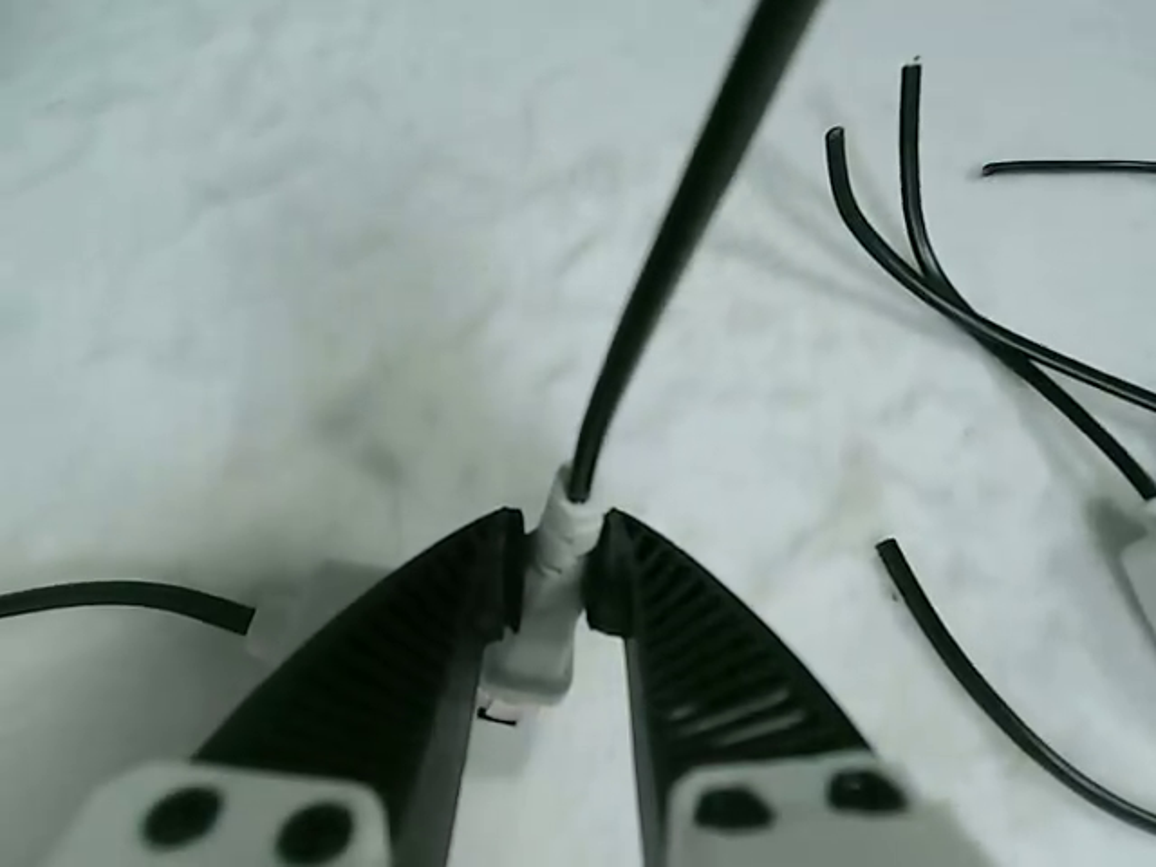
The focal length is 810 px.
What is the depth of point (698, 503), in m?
0.183
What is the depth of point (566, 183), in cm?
21.4
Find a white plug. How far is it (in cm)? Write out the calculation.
Position in the image: (528, 669)
Edges: (515, 703), (592, 504)
Size in pixels = √((592 − 515)² + (703 − 504)²) = 213 px
True size ≈ 3.5 cm
Depth = focal length × true size / size in pixels = 810 × 3.5 / 213 = 13.3 cm
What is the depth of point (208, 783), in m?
0.076
